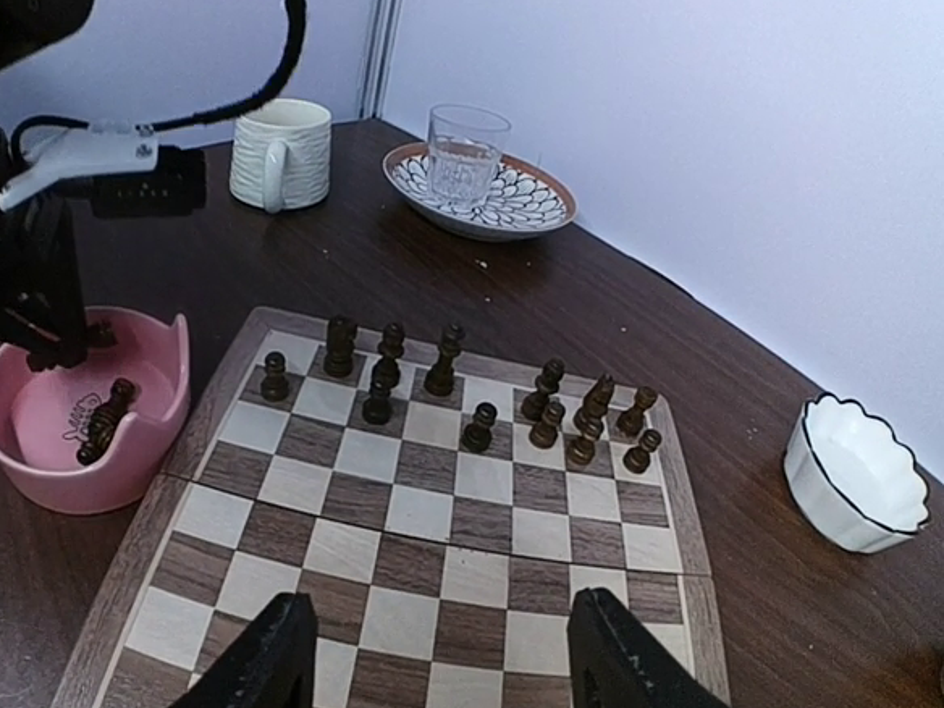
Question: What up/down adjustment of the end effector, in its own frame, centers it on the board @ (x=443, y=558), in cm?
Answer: down: 10.4

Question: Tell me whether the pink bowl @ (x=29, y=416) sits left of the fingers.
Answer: yes

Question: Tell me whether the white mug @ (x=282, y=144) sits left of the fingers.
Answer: yes

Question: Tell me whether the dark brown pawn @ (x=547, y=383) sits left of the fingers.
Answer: no

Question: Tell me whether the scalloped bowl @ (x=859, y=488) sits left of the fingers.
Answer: no

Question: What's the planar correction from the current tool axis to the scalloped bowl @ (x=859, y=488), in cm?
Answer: right: 34.3 / down: 17.0

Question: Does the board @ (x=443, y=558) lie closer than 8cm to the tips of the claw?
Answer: no

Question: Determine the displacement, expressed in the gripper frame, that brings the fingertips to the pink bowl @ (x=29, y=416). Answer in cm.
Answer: left: 23.5 / down: 6.2 / forward: 14.9

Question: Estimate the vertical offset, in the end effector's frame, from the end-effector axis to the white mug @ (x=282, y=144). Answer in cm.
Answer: up: 5.3

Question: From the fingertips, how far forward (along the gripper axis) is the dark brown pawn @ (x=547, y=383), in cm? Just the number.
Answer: 20.3

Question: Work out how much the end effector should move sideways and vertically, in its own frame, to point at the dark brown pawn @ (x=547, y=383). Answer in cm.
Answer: right: 6.1 / down: 6.4

